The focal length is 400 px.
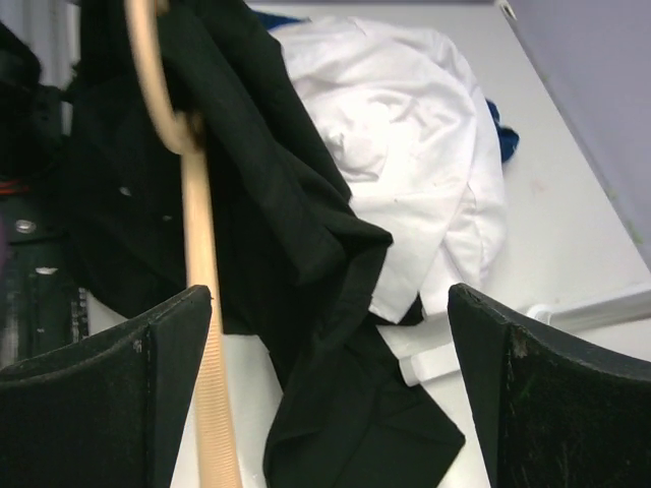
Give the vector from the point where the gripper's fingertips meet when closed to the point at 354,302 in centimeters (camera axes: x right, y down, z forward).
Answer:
(1.8, 2.5, 15.7)

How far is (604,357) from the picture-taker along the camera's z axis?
8.0 cm

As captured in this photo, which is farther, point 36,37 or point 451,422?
point 36,37

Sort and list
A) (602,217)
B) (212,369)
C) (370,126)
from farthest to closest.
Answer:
1. (602,217)
2. (370,126)
3. (212,369)

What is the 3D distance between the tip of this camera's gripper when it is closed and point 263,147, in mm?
100

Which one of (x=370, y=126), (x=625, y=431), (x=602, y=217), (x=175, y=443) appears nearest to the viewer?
(x=625, y=431)

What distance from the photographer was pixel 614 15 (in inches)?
22.78

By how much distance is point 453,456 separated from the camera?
39.3 cm

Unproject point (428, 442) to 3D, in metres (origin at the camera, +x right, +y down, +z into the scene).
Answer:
(0.096, 0.192, 0.395)

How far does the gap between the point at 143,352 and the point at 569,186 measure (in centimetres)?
64.2

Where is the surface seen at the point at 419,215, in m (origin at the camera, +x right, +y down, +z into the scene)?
(0.091, -0.036, 0.416)

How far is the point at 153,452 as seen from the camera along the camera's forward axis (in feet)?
0.330

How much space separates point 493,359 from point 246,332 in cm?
33.0

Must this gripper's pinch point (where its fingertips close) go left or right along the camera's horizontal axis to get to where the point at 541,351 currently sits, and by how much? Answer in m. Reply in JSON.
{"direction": "right", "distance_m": 0.046}

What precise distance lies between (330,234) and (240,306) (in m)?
0.156

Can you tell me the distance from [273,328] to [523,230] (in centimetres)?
36.4

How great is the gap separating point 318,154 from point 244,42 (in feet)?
0.306

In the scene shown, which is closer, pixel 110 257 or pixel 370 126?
pixel 110 257

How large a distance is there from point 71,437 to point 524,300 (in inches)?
20.10

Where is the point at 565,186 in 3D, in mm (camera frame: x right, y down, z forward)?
(344, -93, 584)

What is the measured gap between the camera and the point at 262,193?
0.710ft

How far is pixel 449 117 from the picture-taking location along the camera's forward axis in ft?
1.540

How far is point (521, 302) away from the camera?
490 millimetres

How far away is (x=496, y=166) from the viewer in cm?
46.3

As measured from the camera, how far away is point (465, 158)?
1.454ft

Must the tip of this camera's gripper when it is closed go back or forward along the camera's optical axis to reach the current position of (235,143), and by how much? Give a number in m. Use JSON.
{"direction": "forward", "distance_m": 0.051}

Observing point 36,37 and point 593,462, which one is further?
point 36,37
